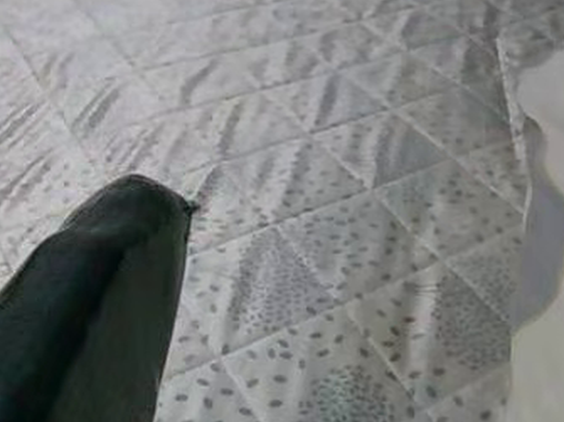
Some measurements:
- Ranking the surface at (490, 56) and the surface at (332, 232) by distance from the camera, which comes out farther? Tell me briefly.
- The more distant is the surface at (490, 56).
- Guess how far the surface at (436, 42) is from the lens. Tell me briefly.
- Close to 82.3 cm.
- How far from the camera would you say the surface at (36, 276) is? Tell me briefly.
- Roughly 7.2 cm from the viewpoint.
- Find the depth of the surface at (56, 288). Tell me briefly.
- It's 7.0 cm away.
- Please report the distance between the lens and the surface at (415, 397). Tell me briefly.
- 46.1 cm, roughly.
- The surface at (271, 417) is how far from the camera? Tell me briefly.
- Roughly 45.0 cm.
- How far is the surface at (332, 232) away from the surface at (56, 288)? Tell me briefly.
- I'd say 51.3 cm.
